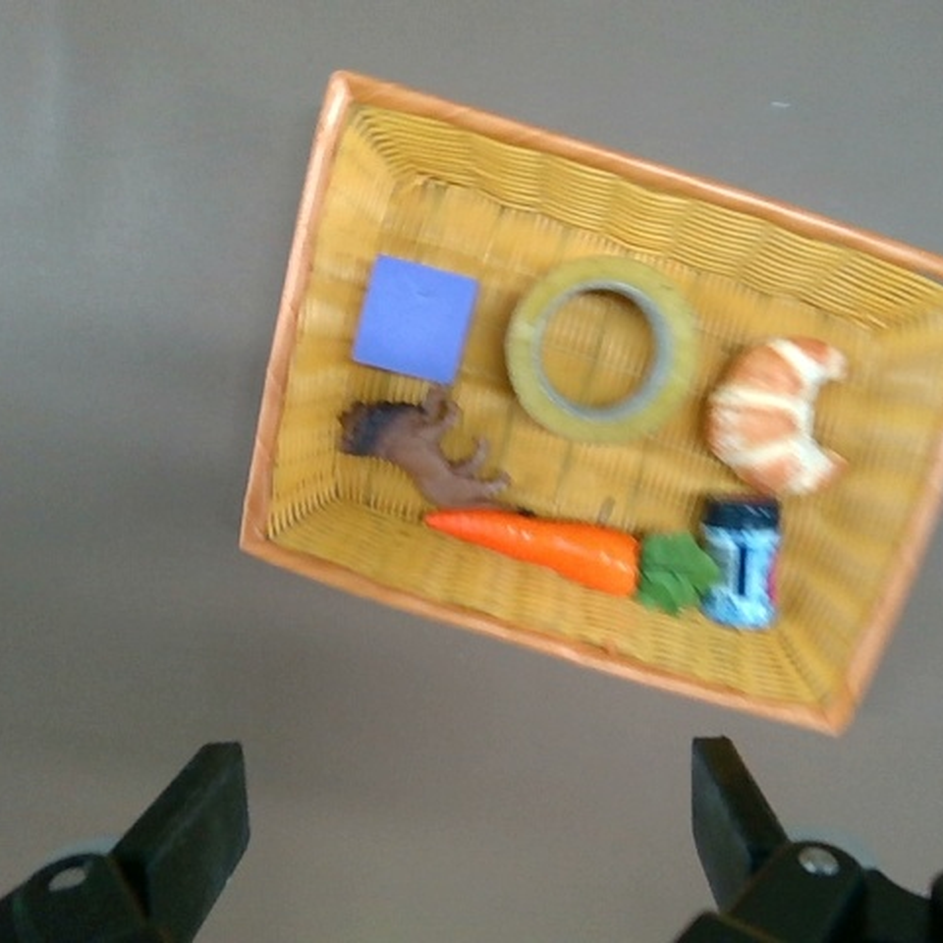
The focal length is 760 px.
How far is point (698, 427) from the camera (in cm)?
49.7
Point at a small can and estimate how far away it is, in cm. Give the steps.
Pixel: (741, 525)
Opposite edges: (740, 498), (740, 627)
Apparent size = 627 - 498 = 129 px
True size: about 8.1 cm
Distance = focal length * true size / apparent size = 760 * 8.1 / 129 = 47.7 cm
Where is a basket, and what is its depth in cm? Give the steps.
Pixel: (423, 177)
Opposite edges: (280, 311), (938, 511)
Apparent size = sqrt((938 - 280)^2 + (511 - 311)^2) = 688 px
True size: about 39.7 cm
Distance = focal length * true size / apparent size = 760 * 39.7 / 688 = 43.9 cm
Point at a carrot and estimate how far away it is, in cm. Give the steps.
Pixel: (592, 554)
Opposite edges: (436, 510), (638, 568)
Apparent size = sqrt((638 - 436)^2 + (568 - 510)^2) = 210 px
True size: about 13.6 cm
Distance = focal length * true size / apparent size = 760 * 13.6 / 210 = 49.2 cm
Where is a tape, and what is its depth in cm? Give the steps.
Pixel: (623, 421)
Opposite edges: (505, 349), (696, 349)
Apparent size = 696 - 505 = 191 px
True size: about 11.5 cm
Distance = focal length * true size / apparent size = 760 * 11.5 / 191 = 45.8 cm
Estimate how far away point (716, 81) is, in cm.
46.4
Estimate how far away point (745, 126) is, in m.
0.468
